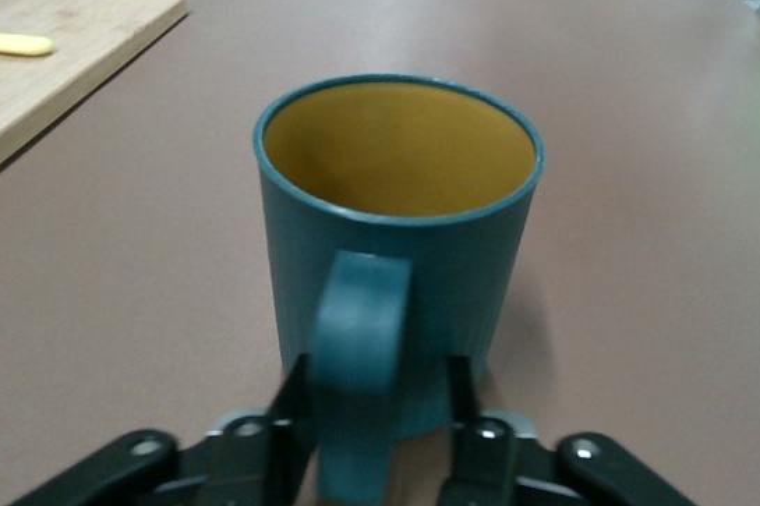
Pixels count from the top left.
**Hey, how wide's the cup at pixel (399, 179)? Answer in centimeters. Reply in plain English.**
The real-world width of the cup at pixel (399, 179) is close to 6.8 centimeters.

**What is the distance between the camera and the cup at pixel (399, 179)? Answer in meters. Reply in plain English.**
From the lens, the cup at pixel (399, 179) is about 0.189 meters away.

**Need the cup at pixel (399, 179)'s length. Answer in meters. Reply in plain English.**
Physically, the cup at pixel (399, 179) is about 0.114 meters in length.

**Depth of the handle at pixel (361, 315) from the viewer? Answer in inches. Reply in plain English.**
The depth of the handle at pixel (361, 315) is 4.4 inches.

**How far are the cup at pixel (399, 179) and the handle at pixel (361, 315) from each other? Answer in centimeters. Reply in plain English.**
The vector from the cup at pixel (399, 179) to the handle at pixel (361, 315) has a length of 8.3 centimeters.

